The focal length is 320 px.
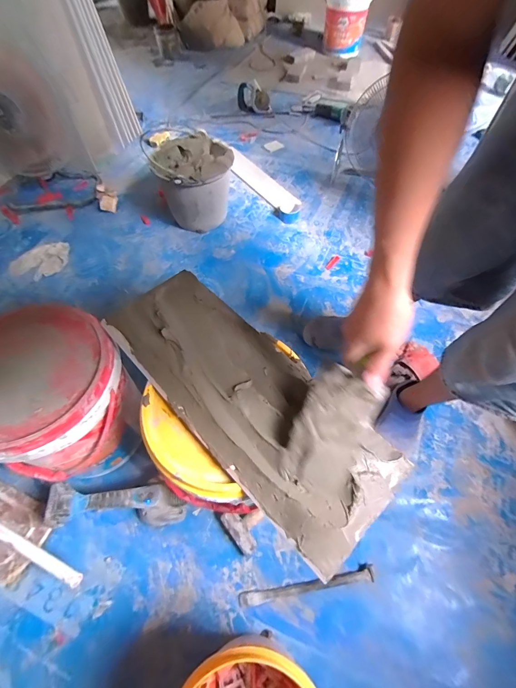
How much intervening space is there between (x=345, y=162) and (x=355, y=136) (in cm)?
11.5

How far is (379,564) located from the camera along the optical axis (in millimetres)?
717

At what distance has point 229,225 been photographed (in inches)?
51.89

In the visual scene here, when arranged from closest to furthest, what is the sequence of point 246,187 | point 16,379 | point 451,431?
1. point 16,379
2. point 451,431
3. point 246,187

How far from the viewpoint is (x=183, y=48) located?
6.855ft

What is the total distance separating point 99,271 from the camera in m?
1.18

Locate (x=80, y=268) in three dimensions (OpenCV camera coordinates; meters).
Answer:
(-0.649, -0.275, 1.181)

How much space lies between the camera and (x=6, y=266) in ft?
3.90

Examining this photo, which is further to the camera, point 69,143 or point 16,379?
point 69,143

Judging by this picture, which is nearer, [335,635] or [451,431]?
[335,635]

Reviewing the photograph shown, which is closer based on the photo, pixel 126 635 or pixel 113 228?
pixel 126 635

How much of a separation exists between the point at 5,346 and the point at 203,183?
785 millimetres

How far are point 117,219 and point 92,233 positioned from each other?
119mm

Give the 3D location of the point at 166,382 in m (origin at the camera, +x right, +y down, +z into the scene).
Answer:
(-0.163, 0.069, 0.576)

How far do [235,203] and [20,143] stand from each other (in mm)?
789

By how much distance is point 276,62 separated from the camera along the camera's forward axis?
6.923 feet

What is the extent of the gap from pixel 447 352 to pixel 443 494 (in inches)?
15.31

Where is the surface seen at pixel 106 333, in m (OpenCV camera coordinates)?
(-0.300, -0.020, 0.642)

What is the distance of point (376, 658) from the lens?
0.65 metres

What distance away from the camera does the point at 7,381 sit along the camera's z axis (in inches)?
24.27

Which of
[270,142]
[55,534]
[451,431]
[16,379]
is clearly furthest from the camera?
[270,142]

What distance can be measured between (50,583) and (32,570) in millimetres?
48

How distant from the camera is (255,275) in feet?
3.90
